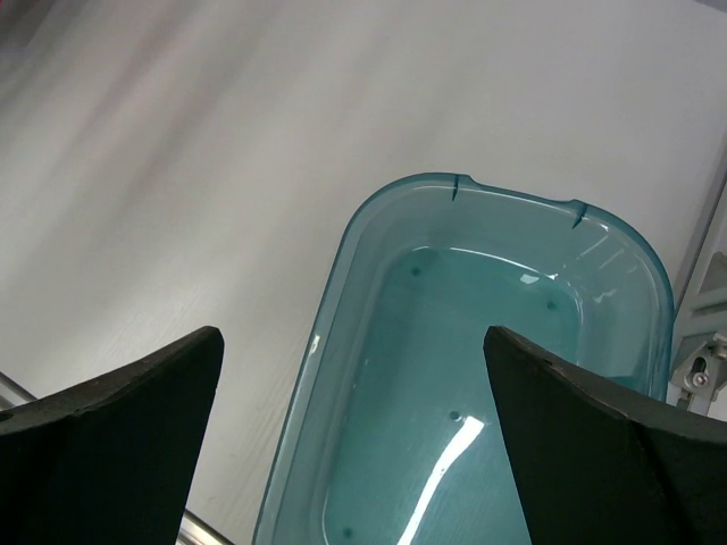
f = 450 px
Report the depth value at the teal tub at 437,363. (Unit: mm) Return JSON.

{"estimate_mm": 406}

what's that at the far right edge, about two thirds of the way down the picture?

a grey metal bracket with a bolt

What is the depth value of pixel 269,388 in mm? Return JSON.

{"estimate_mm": 409}

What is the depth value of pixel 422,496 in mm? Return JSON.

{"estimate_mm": 381}

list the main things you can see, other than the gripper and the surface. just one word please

tub

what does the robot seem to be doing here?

reaching over an empty container, maybe to place or pick something

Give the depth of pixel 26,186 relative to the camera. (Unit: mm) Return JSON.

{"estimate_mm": 471}

